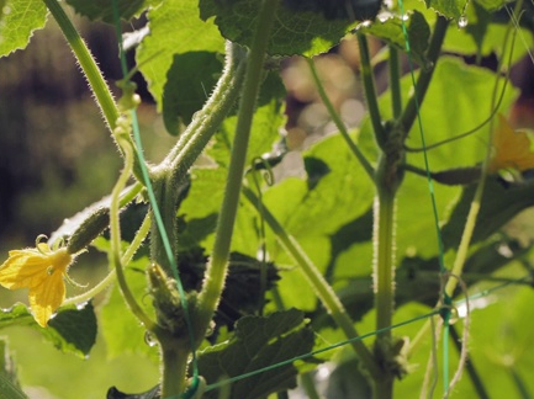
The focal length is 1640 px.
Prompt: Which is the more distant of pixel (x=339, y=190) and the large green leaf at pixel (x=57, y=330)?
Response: Pixel (x=339, y=190).

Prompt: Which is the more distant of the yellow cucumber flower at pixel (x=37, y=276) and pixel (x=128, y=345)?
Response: Pixel (x=128, y=345).

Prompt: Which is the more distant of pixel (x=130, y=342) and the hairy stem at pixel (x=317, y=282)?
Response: Pixel (x=130, y=342).

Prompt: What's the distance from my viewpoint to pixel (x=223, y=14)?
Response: 722 millimeters.

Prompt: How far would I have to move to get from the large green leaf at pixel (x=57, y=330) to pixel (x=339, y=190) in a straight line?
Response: 250 millimeters.

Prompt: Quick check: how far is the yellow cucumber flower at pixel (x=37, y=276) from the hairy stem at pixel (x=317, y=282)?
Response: 156 millimeters.

